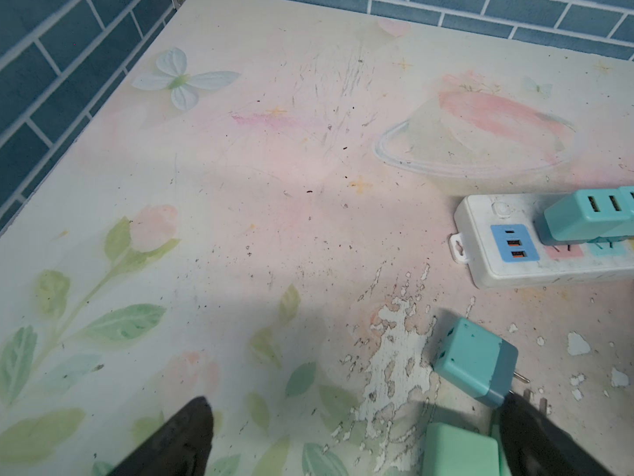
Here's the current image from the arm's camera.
If objects were handed over in order from the top of the image to the bottom, which of the long white plastic power strip or the teal plastic plug block seen at (476, 358) would be handed over first?
the long white plastic power strip

Would the long white plastic power strip have to move leftward in the picture to reach its centre?
yes

Turn this picture upside down. Is the long white plastic power strip then on the right or left of the teal plastic plug block seen at (476, 358)?
left

If the photo were flipped upside down, which of the long white plastic power strip or the teal plastic plug block seen at (476, 358) would end up nearer the bottom edge?
the long white plastic power strip

